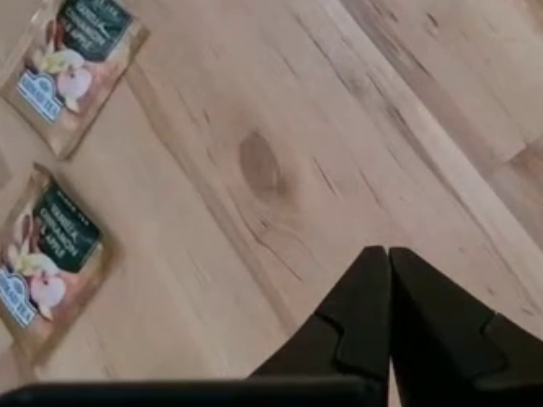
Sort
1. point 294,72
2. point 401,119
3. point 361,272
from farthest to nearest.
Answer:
point 294,72
point 401,119
point 361,272

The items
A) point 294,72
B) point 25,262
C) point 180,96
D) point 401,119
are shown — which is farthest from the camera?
point 25,262

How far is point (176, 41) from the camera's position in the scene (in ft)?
0.785

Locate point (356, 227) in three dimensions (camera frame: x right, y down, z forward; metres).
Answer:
(0.031, 0.009, 0.194)

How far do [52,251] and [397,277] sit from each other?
0.706 ft

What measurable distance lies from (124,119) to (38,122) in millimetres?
55

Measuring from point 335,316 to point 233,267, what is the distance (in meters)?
0.148

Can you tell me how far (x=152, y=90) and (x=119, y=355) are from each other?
0.118 meters

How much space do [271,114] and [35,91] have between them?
13.7 cm

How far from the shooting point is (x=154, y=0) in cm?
24.7

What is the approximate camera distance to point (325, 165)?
0.201 metres

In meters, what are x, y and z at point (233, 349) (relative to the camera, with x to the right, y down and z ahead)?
(-0.014, 0.058, 0.218)

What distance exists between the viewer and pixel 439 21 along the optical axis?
18.1 centimetres

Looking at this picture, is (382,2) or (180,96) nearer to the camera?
(382,2)

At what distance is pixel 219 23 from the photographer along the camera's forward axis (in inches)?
9.00

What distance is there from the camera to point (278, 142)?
0.212 metres

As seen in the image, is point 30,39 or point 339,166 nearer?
point 339,166

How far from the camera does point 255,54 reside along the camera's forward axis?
219 millimetres

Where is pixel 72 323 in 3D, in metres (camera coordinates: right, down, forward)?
(-0.090, 0.055, 0.261)

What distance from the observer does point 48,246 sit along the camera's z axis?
0.871 ft

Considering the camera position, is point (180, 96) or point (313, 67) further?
point (180, 96)

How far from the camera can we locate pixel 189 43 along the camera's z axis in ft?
0.774

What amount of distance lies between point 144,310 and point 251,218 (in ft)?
0.218
